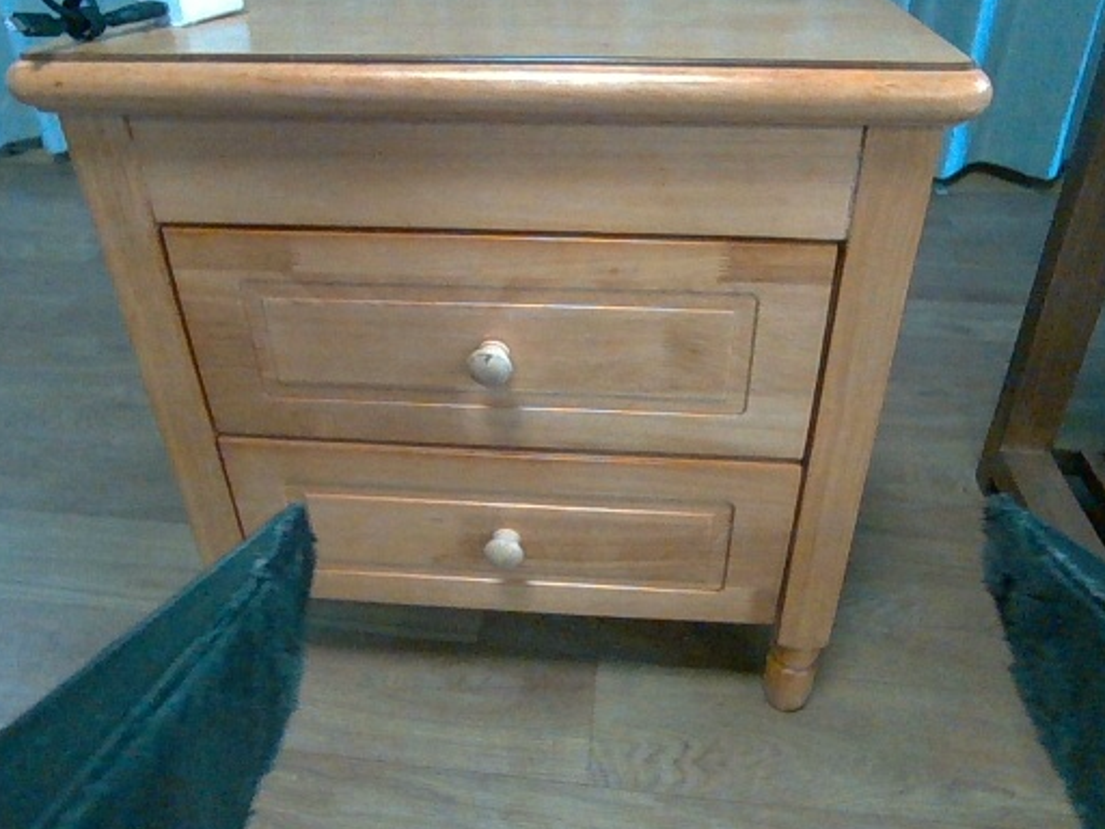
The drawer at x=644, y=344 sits 488 mm from the camera.
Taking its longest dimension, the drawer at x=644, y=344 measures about 367 mm.
